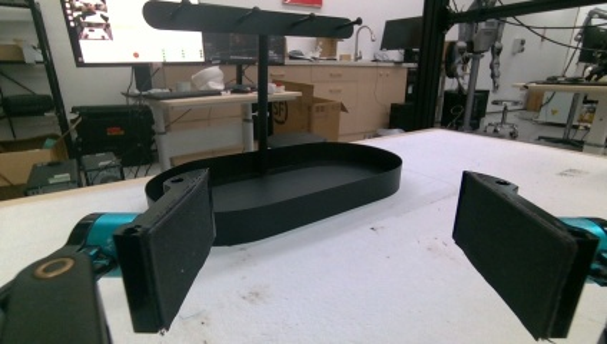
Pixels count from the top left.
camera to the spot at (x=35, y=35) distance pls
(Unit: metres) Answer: Approx. 2.303 metres.
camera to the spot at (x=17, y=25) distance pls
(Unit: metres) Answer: Approx. 2.245 metres.
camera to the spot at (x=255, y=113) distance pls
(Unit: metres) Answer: Approx. 2.115 metres.
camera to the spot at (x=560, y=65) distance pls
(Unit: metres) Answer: Approx. 4.044 metres.
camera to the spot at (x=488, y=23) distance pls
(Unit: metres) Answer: Approx. 2.935 metres.
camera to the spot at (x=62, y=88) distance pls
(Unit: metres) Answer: Approx. 2.478 metres.
